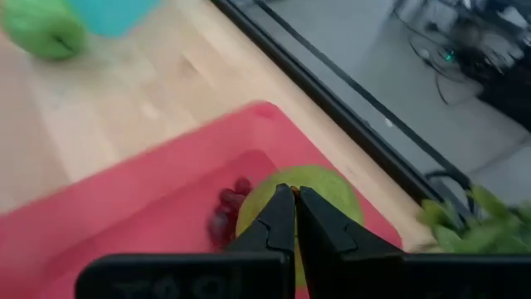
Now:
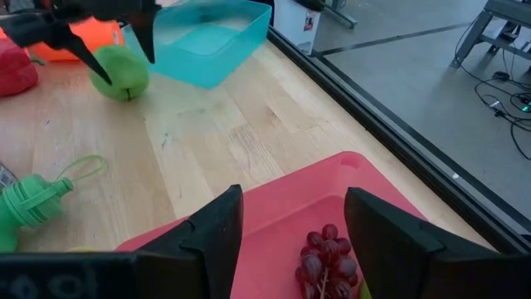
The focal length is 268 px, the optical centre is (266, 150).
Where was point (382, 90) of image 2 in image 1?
[324, 42]
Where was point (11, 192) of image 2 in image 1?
out of view
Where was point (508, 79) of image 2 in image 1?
[436, 29]
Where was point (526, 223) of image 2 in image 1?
[440, 158]
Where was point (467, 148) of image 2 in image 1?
[400, 96]
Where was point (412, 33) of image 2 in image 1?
out of view
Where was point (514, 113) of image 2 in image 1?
[439, 62]
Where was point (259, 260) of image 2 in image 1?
[171, 223]
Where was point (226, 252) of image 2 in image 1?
on the gripper
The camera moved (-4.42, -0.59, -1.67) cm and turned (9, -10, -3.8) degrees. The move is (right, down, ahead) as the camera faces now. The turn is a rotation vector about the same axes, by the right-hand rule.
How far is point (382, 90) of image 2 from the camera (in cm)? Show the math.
Same point in image 1: (324, 42)
Lens distortion: small
Without the rotation = (324, 42) rotated by (-9, 10, 3.8) degrees = (377, 89)
Disparity in x = 377 - 382 = -5 px, too small to triangulate
Depth by eye ≈ 203.6 cm
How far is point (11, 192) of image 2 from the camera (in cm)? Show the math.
Same point in image 1: out of view, so can't triangulate
Depth by eye ≈ 23.6 cm
